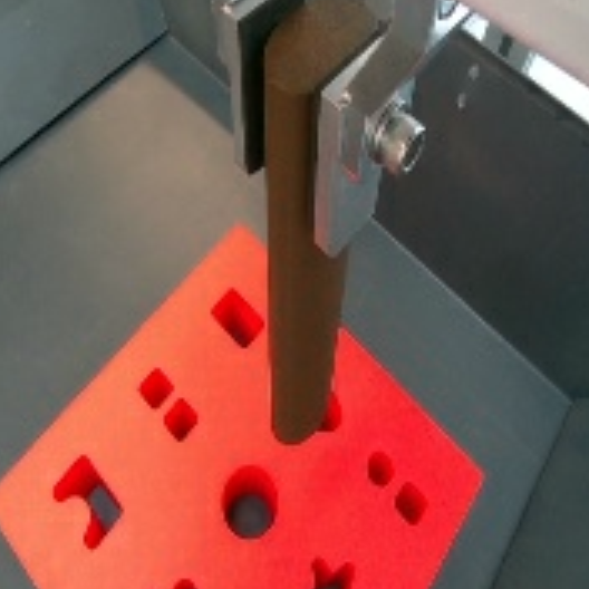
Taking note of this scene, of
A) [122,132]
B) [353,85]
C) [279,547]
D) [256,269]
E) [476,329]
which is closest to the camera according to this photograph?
[353,85]

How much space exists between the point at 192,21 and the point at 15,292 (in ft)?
0.865

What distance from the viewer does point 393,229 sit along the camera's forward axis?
0.479m

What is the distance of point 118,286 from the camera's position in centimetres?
43.4

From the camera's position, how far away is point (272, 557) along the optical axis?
316 millimetres

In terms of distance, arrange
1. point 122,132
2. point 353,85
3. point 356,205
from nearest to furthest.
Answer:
1. point 353,85
2. point 356,205
3. point 122,132

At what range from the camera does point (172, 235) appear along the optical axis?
45.9cm

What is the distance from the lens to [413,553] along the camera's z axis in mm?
325

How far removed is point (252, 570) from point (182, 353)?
11.8cm

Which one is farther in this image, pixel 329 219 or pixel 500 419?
pixel 500 419

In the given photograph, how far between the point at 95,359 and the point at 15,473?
10.1cm

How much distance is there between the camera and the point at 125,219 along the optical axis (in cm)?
46.1

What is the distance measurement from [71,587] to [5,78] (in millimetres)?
344

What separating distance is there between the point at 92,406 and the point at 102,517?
0.059m

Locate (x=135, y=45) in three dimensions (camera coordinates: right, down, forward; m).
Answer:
(-0.165, -0.194, 0.532)

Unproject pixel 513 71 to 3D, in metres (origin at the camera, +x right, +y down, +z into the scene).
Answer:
(0.155, -0.118, 0.369)

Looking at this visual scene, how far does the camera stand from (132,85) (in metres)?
0.523

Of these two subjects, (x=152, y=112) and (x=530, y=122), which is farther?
(x=152, y=112)

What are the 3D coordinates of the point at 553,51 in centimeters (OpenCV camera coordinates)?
(3.4, -2.4, 6.8)

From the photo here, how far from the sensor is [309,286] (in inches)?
6.49

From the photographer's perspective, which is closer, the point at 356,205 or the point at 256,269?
the point at 356,205

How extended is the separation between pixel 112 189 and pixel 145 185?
0.030m

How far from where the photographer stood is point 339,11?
0.130 meters
